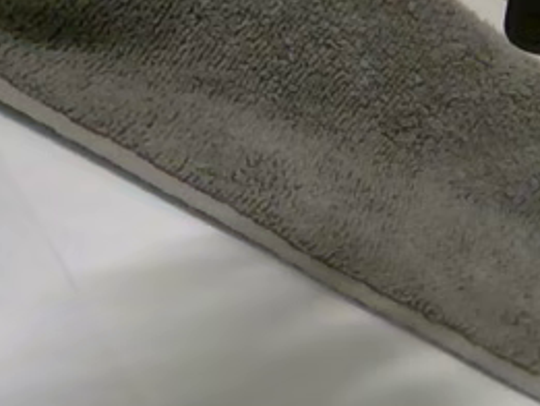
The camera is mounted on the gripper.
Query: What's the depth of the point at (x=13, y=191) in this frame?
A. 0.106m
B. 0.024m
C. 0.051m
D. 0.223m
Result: D
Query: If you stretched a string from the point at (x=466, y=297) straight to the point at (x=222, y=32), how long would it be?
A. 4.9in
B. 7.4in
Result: A
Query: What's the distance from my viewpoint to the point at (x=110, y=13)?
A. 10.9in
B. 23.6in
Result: A
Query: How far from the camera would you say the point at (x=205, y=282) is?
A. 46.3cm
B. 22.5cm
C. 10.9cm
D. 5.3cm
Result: B
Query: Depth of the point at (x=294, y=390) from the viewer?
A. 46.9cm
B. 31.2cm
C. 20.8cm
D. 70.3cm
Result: C
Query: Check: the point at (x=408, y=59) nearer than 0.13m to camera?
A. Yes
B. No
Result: B
